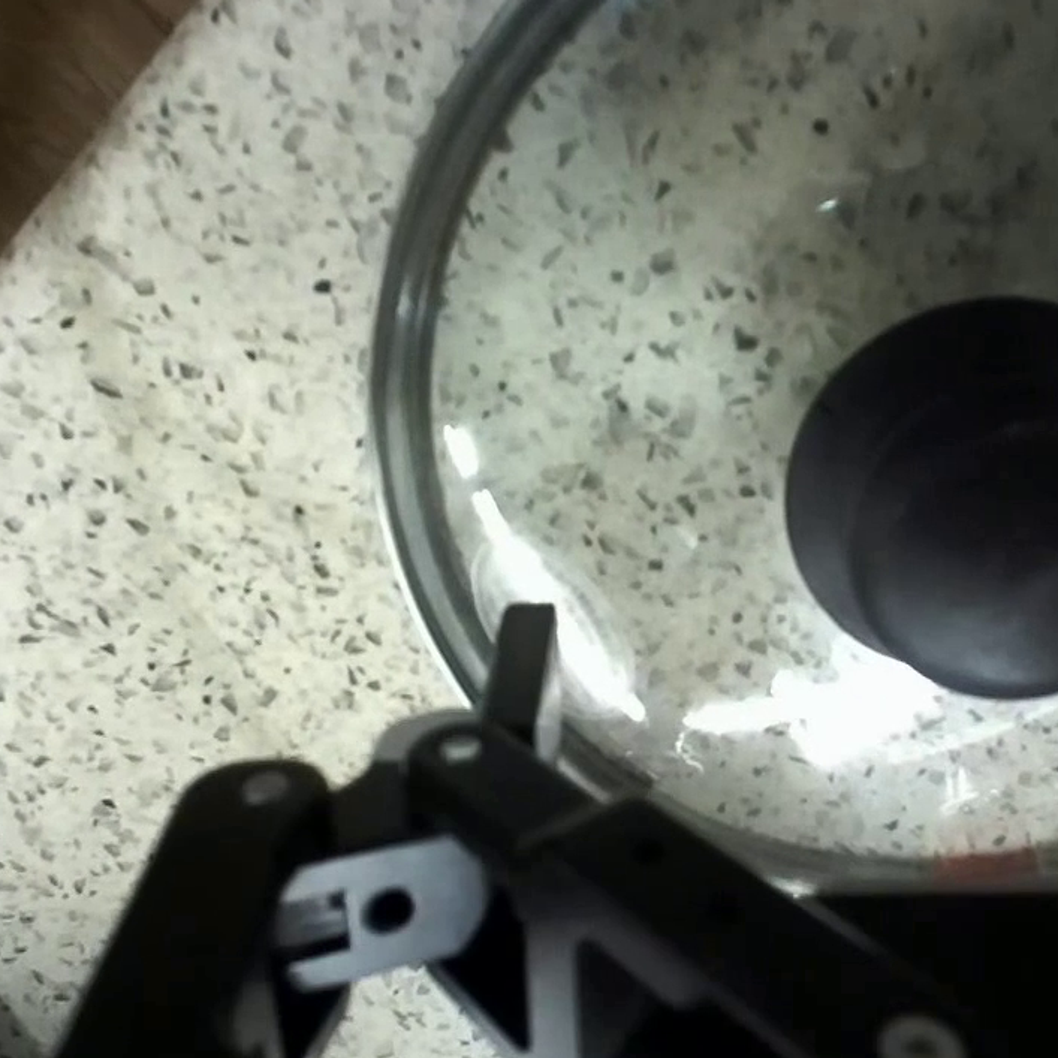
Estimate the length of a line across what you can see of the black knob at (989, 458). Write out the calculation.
True size ≈ 5.3 cm
Opposite edges: (989, 298), (989, 698)
Size in pixels = 698 − 298 = 400 px
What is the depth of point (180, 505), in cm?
20.3
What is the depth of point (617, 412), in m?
0.191
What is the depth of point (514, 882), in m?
0.096
